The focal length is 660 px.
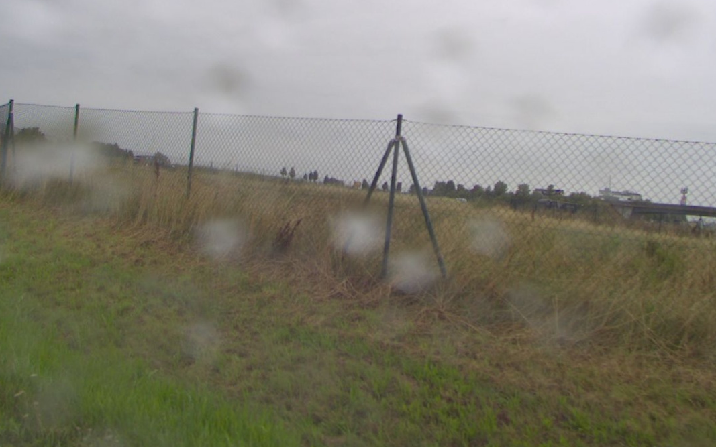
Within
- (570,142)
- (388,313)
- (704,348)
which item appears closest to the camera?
(704,348)

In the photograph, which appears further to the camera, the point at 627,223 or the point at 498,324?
the point at 627,223

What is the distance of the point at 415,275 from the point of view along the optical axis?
6.58 m

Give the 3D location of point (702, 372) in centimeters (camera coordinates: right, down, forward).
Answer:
(271, 113, 540)

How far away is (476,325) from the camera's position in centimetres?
616

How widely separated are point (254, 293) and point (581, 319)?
3290 millimetres

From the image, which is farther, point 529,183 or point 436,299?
point 436,299

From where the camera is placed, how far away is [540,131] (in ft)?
20.1

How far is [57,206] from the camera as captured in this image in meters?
11.1

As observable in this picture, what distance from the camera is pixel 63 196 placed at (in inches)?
438

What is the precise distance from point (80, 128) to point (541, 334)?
8.50m

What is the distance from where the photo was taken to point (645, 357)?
5.61 metres

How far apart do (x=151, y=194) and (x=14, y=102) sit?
5467 millimetres

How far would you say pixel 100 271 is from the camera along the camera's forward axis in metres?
8.07

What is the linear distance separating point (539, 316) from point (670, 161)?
170 centimetres

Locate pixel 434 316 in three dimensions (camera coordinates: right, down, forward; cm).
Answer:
(71, 84, 631)

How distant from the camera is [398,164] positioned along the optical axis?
6.71 metres

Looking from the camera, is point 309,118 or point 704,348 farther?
point 309,118

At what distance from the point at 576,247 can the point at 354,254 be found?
31719 millimetres

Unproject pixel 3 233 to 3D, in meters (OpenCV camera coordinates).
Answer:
(-5.47, 0.15, 10.03)

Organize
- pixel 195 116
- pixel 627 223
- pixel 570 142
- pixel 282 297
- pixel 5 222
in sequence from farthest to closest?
pixel 627 223
pixel 5 222
pixel 195 116
pixel 282 297
pixel 570 142

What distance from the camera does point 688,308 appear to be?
5.77 meters

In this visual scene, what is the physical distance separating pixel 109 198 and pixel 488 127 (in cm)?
659
